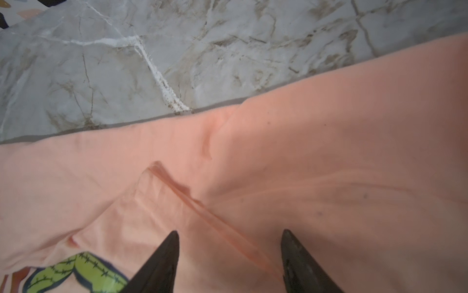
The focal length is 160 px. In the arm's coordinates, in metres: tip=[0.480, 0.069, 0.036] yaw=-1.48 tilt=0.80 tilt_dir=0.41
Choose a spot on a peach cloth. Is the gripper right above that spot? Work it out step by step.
Peach cloth: at (335, 159)
Spot straight below the gripper: (234, 233)
Offset right in the image ≈ 0.064 m
Offset up in the image ≈ 0.041 m
Image right, in the arm's axes = (cos(yaw), sin(yaw)) = (cos(-1.48), sin(-1.48)) = (0.091, -0.996)
Image up, in the arm's axes = (-sin(yaw), cos(yaw)) = (0.996, 0.091)
Move = offset right * image right + offset up * image up = 0.064 * (0.091, -0.996) + 0.041 * (0.996, 0.091) = (0.047, -0.060) m
New position = tip + move = (0.480, 0.069) + (0.047, -0.060) = (0.527, 0.009) m
Length of the move = sqrt(0.047^2 + (-0.060)^2) = 0.076 m
Lined up (within 0.02 m)? 0.076 >= 0.02, so no
